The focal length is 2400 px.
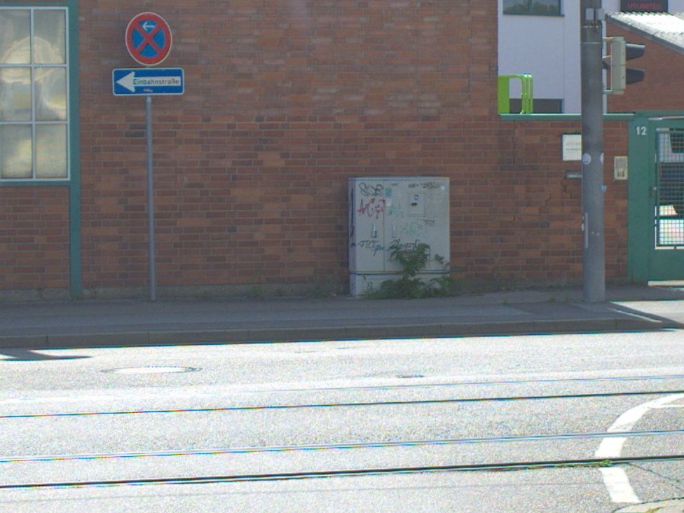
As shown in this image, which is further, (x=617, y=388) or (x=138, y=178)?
(x=138, y=178)

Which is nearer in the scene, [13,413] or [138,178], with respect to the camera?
[13,413]

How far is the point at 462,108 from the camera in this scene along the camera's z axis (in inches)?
1108

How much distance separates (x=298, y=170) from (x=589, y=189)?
3.53 m

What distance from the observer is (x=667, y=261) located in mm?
28781

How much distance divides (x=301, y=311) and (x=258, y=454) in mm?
12801

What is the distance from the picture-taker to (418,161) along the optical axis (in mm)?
28051

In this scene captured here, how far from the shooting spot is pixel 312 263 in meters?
27.9

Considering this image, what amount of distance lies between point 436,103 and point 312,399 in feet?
45.3

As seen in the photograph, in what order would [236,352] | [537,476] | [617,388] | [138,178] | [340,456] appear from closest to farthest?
[537,476], [340,456], [617,388], [236,352], [138,178]

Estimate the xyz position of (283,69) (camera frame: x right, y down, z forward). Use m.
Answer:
(-0.67, -2.15, 27.68)

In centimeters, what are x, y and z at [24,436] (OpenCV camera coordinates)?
(-168, 94, 1275)

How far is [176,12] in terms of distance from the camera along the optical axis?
88.5 ft

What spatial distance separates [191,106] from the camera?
89.6ft

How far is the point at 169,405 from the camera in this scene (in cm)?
1421

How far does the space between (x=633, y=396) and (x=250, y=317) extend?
32.4ft

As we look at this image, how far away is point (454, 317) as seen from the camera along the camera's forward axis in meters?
24.4

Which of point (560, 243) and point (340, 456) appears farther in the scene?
point (560, 243)

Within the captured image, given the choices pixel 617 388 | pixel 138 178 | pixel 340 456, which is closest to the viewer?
pixel 340 456

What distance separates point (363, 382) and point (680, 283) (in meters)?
13.1

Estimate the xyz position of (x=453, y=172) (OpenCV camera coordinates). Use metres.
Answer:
(1.28, -0.97, 27.70)

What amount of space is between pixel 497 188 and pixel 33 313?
6.47 metres

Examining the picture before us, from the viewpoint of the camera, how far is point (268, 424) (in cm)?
1317
